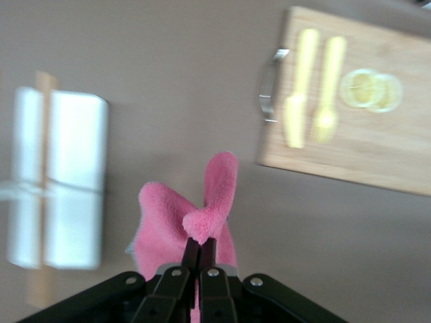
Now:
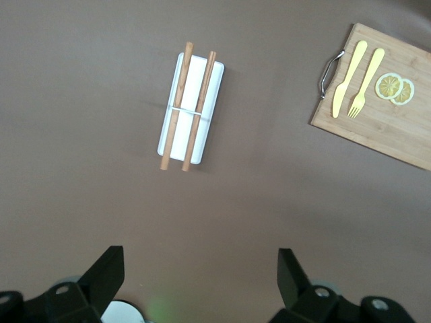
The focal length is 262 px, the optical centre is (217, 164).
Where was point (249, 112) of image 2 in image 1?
[160, 165]
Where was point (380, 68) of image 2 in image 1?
[341, 65]
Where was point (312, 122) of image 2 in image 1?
[263, 161]
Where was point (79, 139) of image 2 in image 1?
out of view
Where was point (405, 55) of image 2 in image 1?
[372, 42]
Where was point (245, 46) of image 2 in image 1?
[132, 64]
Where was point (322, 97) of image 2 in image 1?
[268, 120]
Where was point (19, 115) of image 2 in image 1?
out of view
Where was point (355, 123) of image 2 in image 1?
[327, 150]
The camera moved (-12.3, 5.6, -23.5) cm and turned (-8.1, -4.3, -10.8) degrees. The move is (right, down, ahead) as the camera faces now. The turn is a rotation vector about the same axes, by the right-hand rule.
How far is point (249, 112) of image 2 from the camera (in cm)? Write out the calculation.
Match in image 1: (160, 165)
Lens distortion: small
With the camera's turn undone = (160, 165) rotated by (8.1, 4.3, 10.8) degrees = (184, 119)
Shift in x = 184 - 249 = -65 px
Pixels from centre = 184 - 217 = -33 px
Depth = (focal length * move right - pixels from centre * move ahead) / shift = (262 * (-12.3) - (-33) * (-23.5)) / (-65) = (-3222.6 - 775.5) / (-65) = -3998.1 / (-65) = 61.5 cm
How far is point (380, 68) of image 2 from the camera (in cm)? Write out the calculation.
Match in image 1: (341, 65)
Lens distortion: small
With the camera's turn undone = (341, 65) rotated by (8.1, 4.3, 10.8) degrees = (397, 45)
Shift in y = 45 - 68 = -23 px
Pixels from centre = 45 - 164 = -119 px
Depth = (focal length * move down - pixels from centre * move ahead) / shift = (262 * 5.6 - (-119) * (-23.5)) / (-23) = (1467.2 - 2796.5) / (-23) = -1329.3 / (-23) = 57.8 cm
